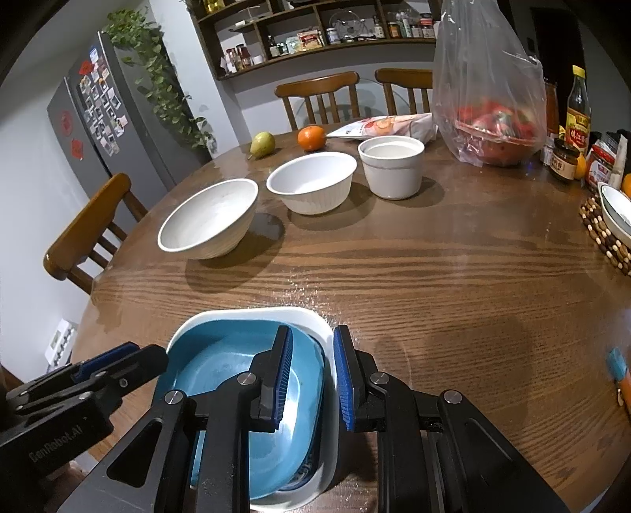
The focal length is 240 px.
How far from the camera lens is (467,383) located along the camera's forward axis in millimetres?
129

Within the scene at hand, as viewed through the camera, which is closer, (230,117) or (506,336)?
(506,336)

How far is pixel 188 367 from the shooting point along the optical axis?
0.547 ft

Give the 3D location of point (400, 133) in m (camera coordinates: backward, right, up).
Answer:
(-0.349, 0.149, 0.232)

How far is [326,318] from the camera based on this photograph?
19.6cm

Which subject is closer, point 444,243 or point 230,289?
point 444,243

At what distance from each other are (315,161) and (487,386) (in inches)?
12.90

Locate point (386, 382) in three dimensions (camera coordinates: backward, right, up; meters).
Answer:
(-0.075, 0.025, -0.039)

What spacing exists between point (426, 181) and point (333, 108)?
40.24 inches

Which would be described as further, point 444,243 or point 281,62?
point 281,62

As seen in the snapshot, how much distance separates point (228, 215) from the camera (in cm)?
31.7

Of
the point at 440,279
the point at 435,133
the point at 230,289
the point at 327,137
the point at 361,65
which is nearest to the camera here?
the point at 440,279

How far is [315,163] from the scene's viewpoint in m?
0.320

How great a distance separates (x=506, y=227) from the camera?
0.209m

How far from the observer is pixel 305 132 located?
435 millimetres

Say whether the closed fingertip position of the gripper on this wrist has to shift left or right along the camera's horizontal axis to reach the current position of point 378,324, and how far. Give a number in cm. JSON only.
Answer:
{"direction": "right", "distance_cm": 4.9}

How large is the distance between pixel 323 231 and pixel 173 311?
0.197 metres

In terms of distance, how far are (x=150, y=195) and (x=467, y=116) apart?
57.32 inches

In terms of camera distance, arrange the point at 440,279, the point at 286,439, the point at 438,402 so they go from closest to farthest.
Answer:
1. the point at 438,402
2. the point at 286,439
3. the point at 440,279

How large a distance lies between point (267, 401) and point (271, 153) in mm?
557

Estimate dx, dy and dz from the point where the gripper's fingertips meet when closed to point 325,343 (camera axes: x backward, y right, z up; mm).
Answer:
(-23, 7, -11)

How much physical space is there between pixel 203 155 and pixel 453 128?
57.97 inches

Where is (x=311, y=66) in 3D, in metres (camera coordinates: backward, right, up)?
(-1.010, -0.013, 1.131)

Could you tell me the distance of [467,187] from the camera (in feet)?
0.893

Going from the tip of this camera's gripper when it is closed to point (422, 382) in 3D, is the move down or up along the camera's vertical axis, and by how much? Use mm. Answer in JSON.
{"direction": "down", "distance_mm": 40}

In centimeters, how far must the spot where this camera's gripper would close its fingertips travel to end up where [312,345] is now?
2.0

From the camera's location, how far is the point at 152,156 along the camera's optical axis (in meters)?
0.943
